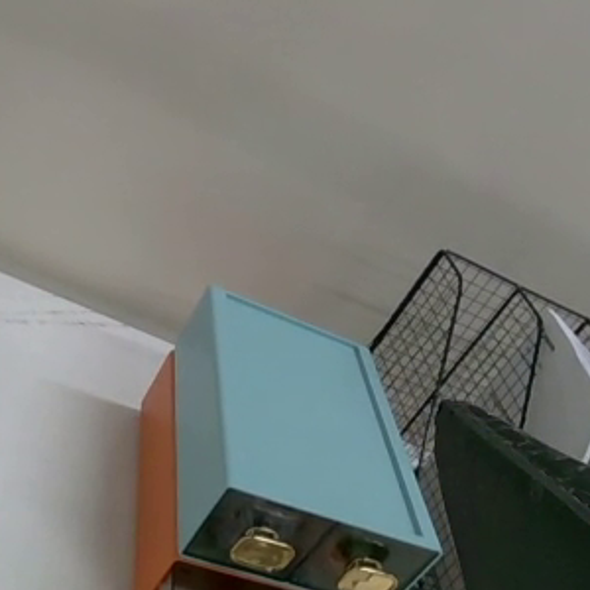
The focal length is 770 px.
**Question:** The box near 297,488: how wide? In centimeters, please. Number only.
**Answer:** 18.0

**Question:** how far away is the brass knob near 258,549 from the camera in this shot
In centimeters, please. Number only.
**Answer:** 48.0

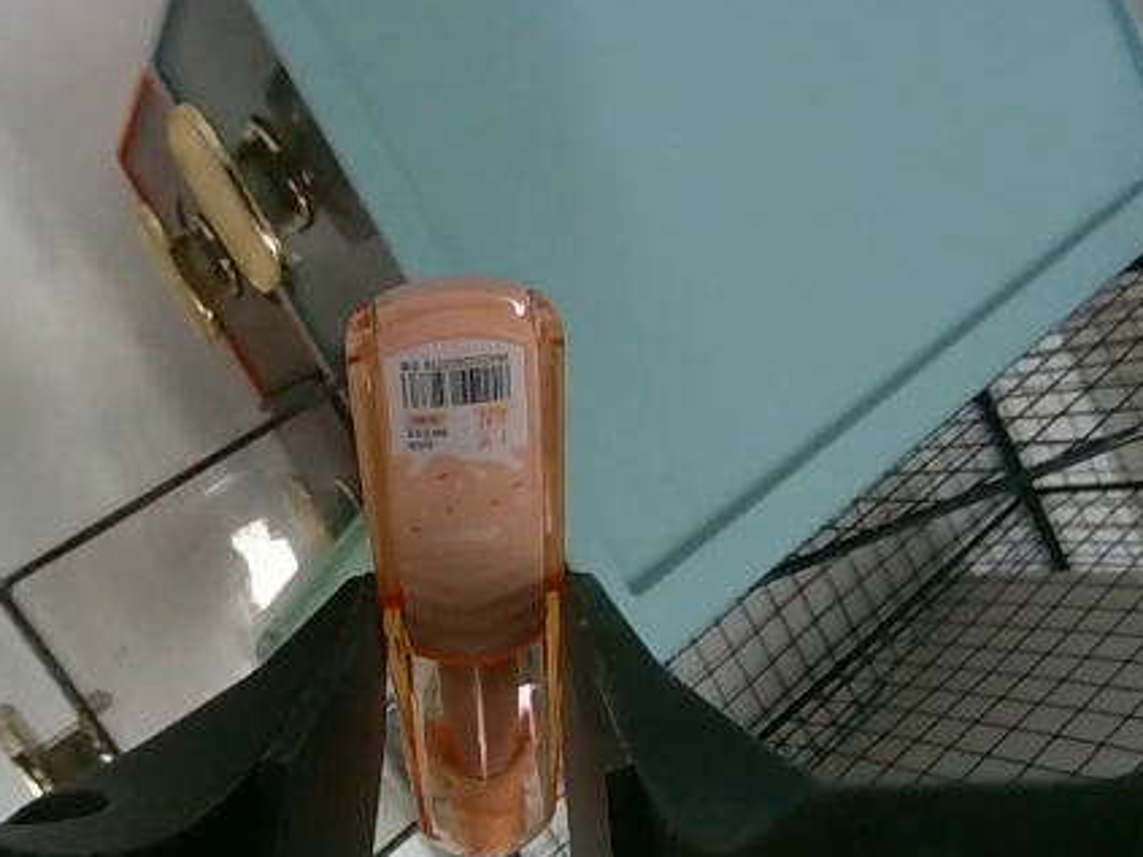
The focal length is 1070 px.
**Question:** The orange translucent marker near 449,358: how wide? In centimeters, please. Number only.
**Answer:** 2.3

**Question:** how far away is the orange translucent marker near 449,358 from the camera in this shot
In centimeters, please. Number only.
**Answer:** 12.1

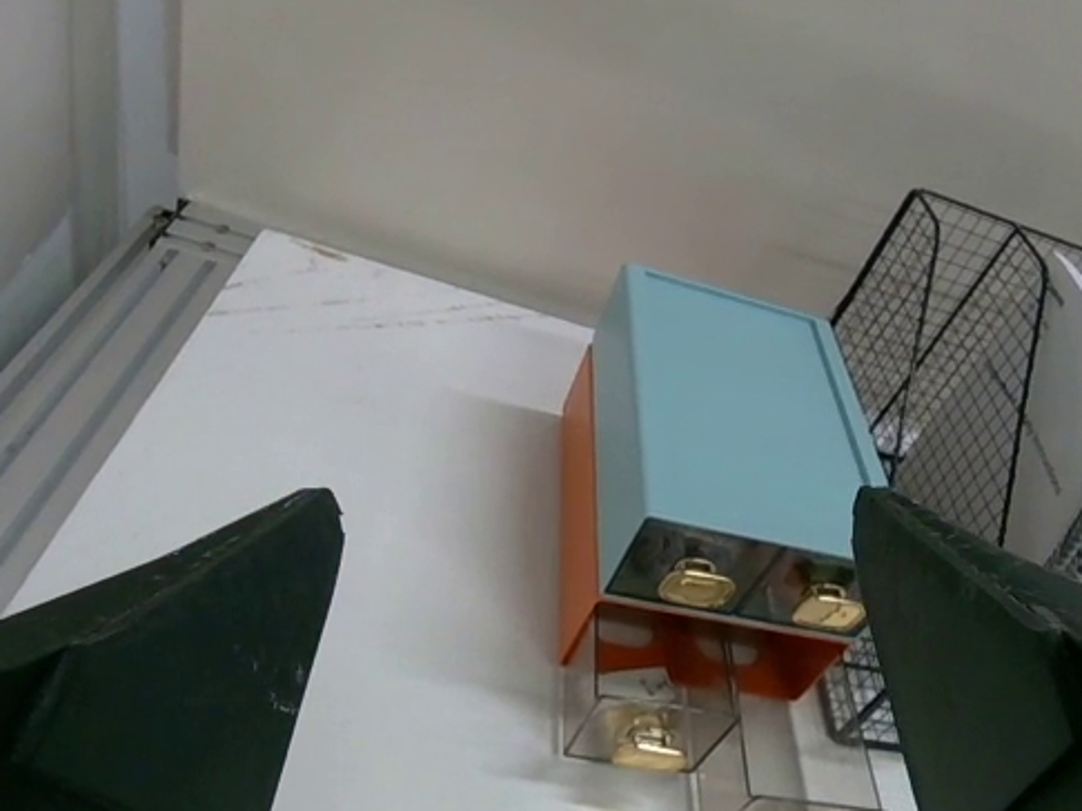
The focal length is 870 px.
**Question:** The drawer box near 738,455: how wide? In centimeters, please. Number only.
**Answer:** 17.5

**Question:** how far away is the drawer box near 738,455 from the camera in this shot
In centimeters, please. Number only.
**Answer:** 49.4

